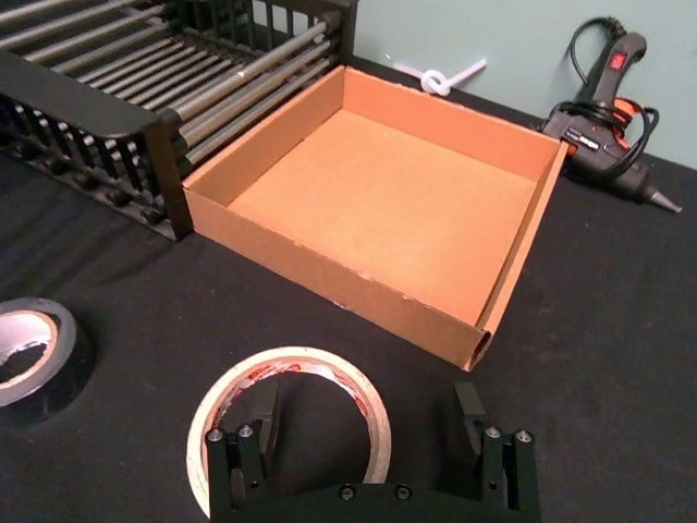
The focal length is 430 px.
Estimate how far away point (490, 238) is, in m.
0.305
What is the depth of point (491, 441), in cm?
15.1
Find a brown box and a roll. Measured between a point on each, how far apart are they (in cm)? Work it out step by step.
Brown box: pixel (393, 198), depth ≈ 32.5 cm
Roll: pixel (37, 391), depth ≈ 19.1 cm
Gap across the image ≈ 20.4 cm
Depth gap = 32.5 - 19.1 = 13.4 cm
Total distance = √(gap across the image² + depth gap²) = √(20.4² + 13.4²) = 24.4 cm
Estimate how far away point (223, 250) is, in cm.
28.1
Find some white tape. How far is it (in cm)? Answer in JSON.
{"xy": [308, 360], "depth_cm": 22.4}
